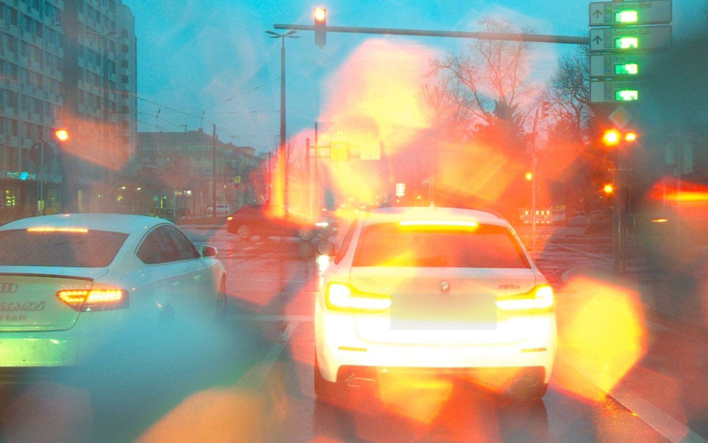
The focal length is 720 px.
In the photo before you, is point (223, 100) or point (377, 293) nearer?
point (377, 293)

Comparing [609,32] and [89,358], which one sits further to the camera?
[609,32]

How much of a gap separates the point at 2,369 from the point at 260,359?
1.75 m

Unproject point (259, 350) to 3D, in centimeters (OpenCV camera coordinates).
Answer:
(-62, 81, 483)

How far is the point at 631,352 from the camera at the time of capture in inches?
183

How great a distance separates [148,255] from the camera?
5698 mm

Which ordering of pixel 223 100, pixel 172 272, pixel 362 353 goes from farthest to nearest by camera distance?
pixel 223 100
pixel 172 272
pixel 362 353

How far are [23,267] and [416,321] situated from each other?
2.78 m

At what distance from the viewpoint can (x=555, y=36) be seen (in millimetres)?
16230

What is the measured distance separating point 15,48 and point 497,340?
84366 mm

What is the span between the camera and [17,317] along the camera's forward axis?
513 centimetres

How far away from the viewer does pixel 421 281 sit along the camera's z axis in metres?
4.89

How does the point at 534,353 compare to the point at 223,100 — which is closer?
the point at 534,353

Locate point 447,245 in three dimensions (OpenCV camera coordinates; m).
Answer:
(0.65, 0.16, 4.96)

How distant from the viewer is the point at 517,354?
486 centimetres

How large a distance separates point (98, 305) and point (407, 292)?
221 cm

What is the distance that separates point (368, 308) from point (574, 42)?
42.8ft

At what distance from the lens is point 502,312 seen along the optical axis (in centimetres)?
488

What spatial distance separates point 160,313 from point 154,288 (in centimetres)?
21

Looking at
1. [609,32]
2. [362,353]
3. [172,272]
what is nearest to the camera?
[362,353]

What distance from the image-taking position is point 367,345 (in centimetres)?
480

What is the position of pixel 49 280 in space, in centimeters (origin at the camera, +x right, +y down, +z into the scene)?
(-212, 39, 517)

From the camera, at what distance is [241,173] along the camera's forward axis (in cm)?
4910
